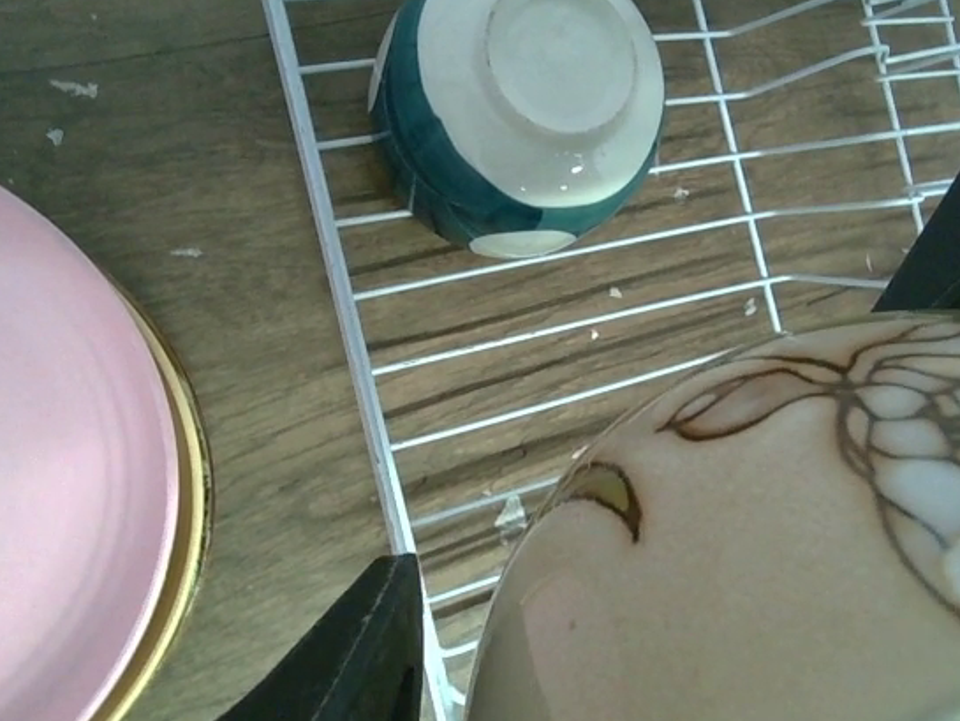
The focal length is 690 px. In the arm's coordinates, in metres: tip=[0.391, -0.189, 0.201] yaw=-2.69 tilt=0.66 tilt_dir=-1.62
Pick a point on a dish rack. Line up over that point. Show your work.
Dish rack: at (476, 406)
Where the gripper would land: (403, 528)
Error right in the picture ≈ 0.055 m
Error up in the picture ≈ 0.035 m
Picture right, in the arm's axes = (cos(yaw), sin(yaw)) = (cos(-2.69), sin(-2.69)) = (-0.900, -0.436)
Picture up, in the arm's axes = (-sin(yaw), cos(yaw)) = (0.436, -0.900)
Move = error right * picture right + error up * picture up = 0.055 * (-0.900, -0.436) + 0.035 * (0.436, -0.900) = (-0.034, -0.055) m
New position = tip + move = (0.391, -0.189) + (-0.034, -0.055) = (0.357, -0.244) m
Length of the move = sqrt((-0.034)^2 + (-0.055)^2) = 0.065 m
Lined up before the move (within 0.02 m)? 0.065 >= 0.02, so no
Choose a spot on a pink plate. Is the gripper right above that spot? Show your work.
Pink plate: at (57, 443)
Where the gripper would land: (403, 528)
Error right in the picture ≈ -0.090 m
Error up in the picture ≈ 0.020 m
Picture right, in the arm's axes = (cos(yaw), sin(yaw)) = (cos(-2.69), sin(-2.69)) = (-0.900, -0.436)
Picture up, in the arm's axes = (-sin(yaw), cos(yaw)) = (0.436, -0.900)
Move = error right * picture right + error up * picture up = -0.090 * (-0.900, -0.436) + 0.020 * (0.436, -0.900) = (0.090, 0.021) m
New position = tip + move = (0.391, -0.189) + (0.090, 0.021) = (0.481, -0.168) m
Length of the move = sqrt(0.090^2 + 0.021^2) = 0.092 m
Lined up (within 0.02 m)? 0.092 >= 0.02, so no
